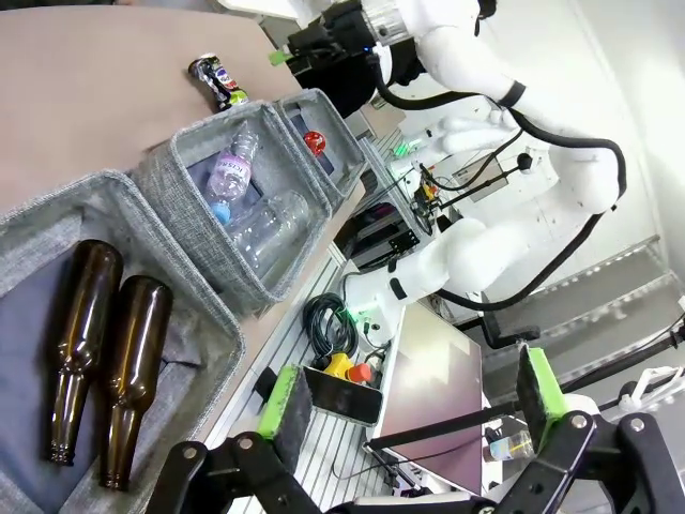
**Question:** How far does pixel (132, 136) lie from the point of view of this shot, in centimeters? A rough figure will do.
**Answer:** 44

**Question:** Now find how far pixel (16, 302) is from pixel (283, 345). In centimeters, please. A rough figure will do.
**Answer:** 54

**Question:** What's the distance to pixel (124, 360) from the camera position, in centimeters? A rough figure will do.
**Answer:** 28

**Question:** So is pixel (446, 139) further from the camera than 320cm, would you say?
**Answer:** no

**Question:** What's the camera depth reading for pixel (16, 302), in centimeters? A rough figure will do.
**Answer:** 24

**Question:** Which is the more faraway one, pixel (394, 405) or pixel (283, 345)?
**Answer:** pixel (394, 405)

